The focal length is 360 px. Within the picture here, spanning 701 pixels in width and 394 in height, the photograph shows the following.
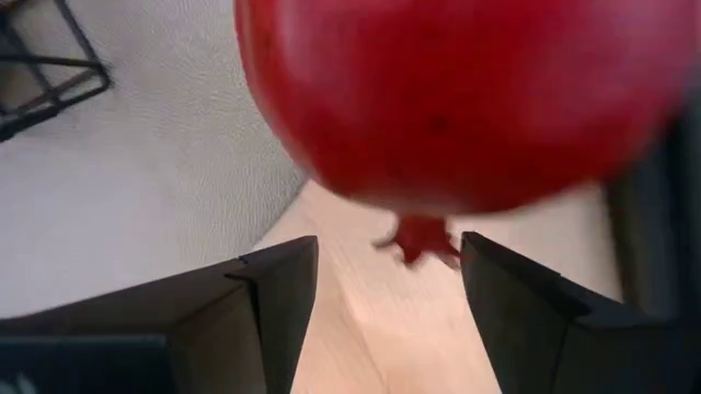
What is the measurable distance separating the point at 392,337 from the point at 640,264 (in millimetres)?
91

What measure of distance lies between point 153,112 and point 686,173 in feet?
0.578

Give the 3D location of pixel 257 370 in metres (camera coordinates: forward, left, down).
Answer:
(0.064, 0.017, 0.032)

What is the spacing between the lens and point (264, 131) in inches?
4.87

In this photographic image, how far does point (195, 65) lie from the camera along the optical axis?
0.392 feet

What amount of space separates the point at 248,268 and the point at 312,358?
10.2cm

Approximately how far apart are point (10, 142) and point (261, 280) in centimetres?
14.9

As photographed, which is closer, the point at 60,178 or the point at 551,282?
the point at 551,282

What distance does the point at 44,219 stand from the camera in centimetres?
15.3

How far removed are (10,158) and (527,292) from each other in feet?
0.637

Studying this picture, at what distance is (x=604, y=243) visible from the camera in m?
0.119

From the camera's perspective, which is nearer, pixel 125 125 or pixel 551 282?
pixel 551 282

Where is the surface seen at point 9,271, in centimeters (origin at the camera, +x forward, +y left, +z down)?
(16.6, 16.1, 3.7)

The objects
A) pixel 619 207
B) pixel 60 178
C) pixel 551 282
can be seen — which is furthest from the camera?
pixel 60 178

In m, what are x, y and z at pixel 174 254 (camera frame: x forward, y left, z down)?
(0.148, 0.073, 0.025)

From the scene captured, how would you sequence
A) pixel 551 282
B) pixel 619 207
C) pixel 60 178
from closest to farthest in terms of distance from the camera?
pixel 551 282 → pixel 619 207 → pixel 60 178

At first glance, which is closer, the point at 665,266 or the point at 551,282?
the point at 551,282

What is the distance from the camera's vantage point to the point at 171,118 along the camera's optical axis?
12.8 cm

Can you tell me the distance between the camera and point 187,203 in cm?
13.8

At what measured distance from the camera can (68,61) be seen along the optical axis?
126 millimetres

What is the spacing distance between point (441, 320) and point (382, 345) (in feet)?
0.090

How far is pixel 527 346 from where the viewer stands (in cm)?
7.0

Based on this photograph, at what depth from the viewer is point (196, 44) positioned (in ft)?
0.385
